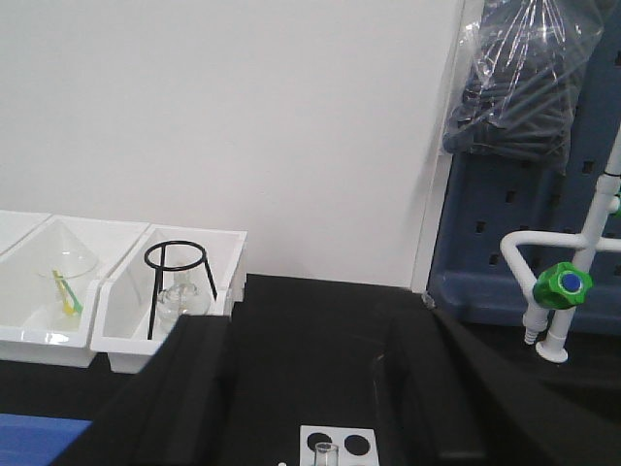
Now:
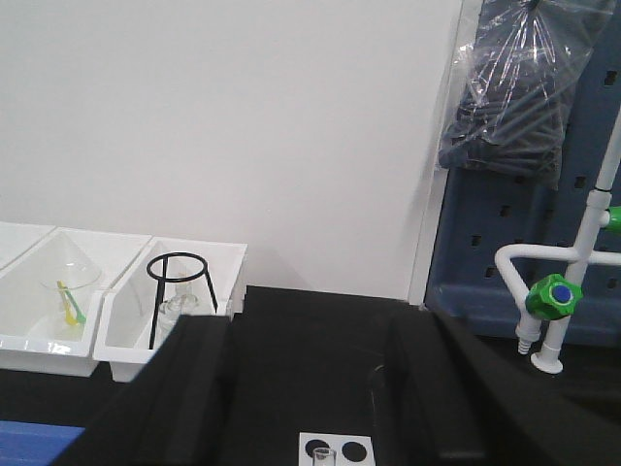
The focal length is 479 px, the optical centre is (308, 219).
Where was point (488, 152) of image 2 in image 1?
[494, 136]
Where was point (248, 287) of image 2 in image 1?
[248, 276]
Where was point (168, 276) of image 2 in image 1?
[166, 264]
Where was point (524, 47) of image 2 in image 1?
[533, 25]
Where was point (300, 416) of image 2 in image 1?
[301, 408]
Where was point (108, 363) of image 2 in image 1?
[106, 354]
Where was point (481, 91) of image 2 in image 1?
[488, 72]
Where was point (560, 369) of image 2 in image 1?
[565, 358]
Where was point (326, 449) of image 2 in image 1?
[328, 443]
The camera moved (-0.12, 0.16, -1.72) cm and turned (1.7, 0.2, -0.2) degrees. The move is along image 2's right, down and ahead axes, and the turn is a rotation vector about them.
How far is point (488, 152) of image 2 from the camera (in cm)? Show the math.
In image 1: (494, 136)
Lens distortion: small
Corrected for the turn = (494, 136) rotated by (-1.7, -0.2, 0.2) degrees = (491, 151)
Parallax in x = 491 - 488 = 3 px, too small to triangulate
Estimated depth ≈ 66.5 cm
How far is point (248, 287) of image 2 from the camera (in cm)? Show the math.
In image 1: (248, 276)
Lens distortion: small
Corrected for the turn = (248, 276) rotated by (-1.7, -0.2, 0.2) degrees = (246, 290)
Parallax in y = 290 - 287 = 3 px, too small to triangulate
Estimated depth ≈ 86.8 cm
